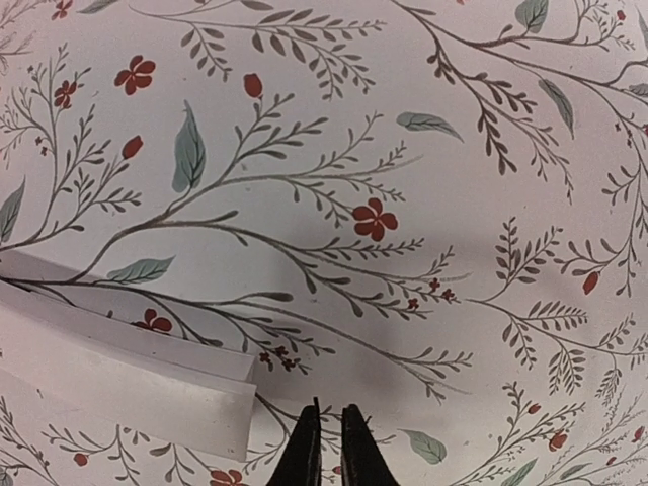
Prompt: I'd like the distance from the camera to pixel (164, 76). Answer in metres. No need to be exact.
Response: Somewhere near 0.11 metres.

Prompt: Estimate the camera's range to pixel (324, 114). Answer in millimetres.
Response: 111 millimetres, roughly.

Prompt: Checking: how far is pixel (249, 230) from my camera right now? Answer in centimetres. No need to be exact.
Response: Somewhere near 11 centimetres.

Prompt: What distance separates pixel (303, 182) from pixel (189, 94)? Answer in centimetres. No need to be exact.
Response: 5 centimetres or so.

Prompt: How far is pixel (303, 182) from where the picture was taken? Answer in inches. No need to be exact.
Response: Somewhere near 4 inches.

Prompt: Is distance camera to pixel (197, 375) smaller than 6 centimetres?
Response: no

